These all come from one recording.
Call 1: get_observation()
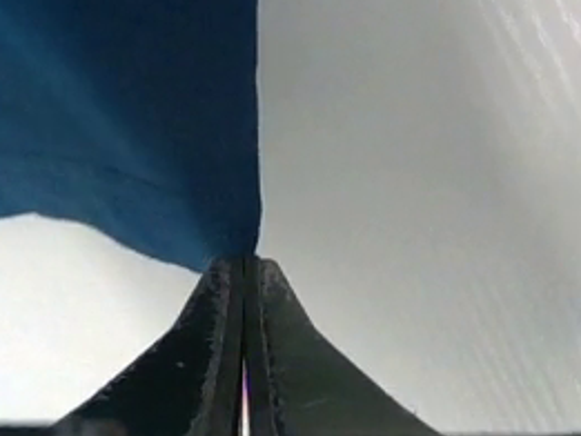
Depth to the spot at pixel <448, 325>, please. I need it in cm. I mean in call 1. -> 22.9
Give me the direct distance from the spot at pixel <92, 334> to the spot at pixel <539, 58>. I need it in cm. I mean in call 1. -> 16.0
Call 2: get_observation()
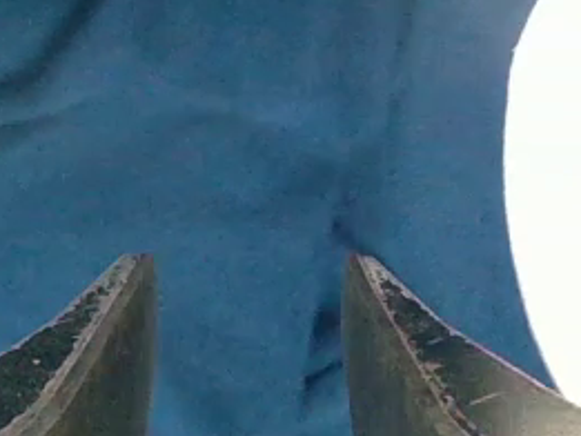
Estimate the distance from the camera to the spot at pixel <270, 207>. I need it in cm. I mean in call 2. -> 20.6
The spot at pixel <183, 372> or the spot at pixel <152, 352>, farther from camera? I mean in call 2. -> spot at pixel <183, 372>
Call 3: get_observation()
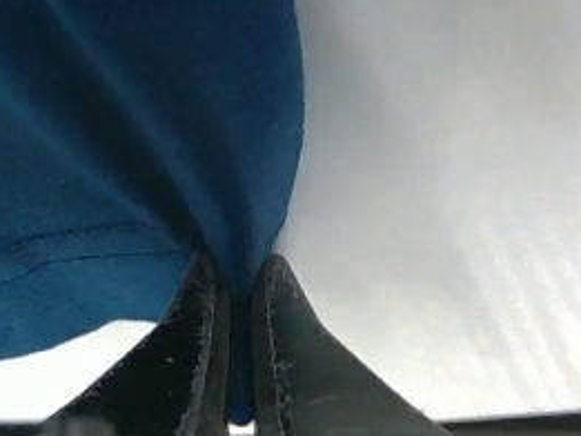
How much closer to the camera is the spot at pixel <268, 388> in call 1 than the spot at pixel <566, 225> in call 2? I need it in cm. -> 11.2
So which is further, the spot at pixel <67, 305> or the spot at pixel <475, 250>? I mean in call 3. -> spot at pixel <67, 305>
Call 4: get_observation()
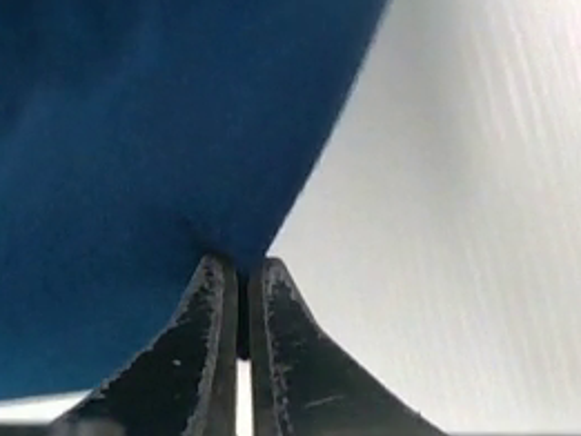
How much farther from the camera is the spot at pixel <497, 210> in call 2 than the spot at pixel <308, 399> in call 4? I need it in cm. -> 11.4
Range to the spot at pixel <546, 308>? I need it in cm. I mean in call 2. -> 20.9
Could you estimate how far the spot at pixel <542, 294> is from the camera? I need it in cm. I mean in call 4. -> 27.3
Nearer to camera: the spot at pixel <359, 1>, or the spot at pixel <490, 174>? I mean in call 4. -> spot at pixel <359, 1>
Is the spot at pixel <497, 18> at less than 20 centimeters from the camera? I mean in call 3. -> yes
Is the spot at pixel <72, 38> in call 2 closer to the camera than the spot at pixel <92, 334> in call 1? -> yes
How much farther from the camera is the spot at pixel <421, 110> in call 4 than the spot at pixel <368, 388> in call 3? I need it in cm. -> 17.3
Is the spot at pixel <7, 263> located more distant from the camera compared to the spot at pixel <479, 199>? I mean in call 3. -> yes
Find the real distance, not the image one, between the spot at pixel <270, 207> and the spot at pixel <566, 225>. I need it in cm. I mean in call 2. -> 6.8
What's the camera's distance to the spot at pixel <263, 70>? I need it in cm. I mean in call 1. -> 20.7
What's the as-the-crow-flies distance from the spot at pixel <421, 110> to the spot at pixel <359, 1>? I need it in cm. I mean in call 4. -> 5.0
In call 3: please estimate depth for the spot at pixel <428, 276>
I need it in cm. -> 14.9
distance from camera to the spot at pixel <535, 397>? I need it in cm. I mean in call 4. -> 28.6
